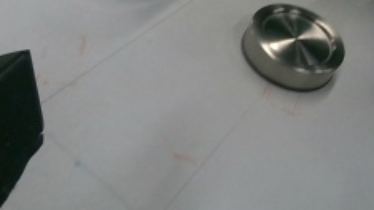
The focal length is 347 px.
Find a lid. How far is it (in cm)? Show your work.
Pixel: (295, 47)
Opposite edges: (249, 21), (334, 72)
Size in the image = sqrt((334 - 249)^2 + (72 - 21)^2) = 99 px
Real size ≈ 6.9 cm
Depth = focal length * real size / size in the image = 347 * 6.9 / 99 = 24.2 cm
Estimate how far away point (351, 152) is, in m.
0.22
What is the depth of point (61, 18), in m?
0.24
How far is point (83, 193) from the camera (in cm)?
17.0
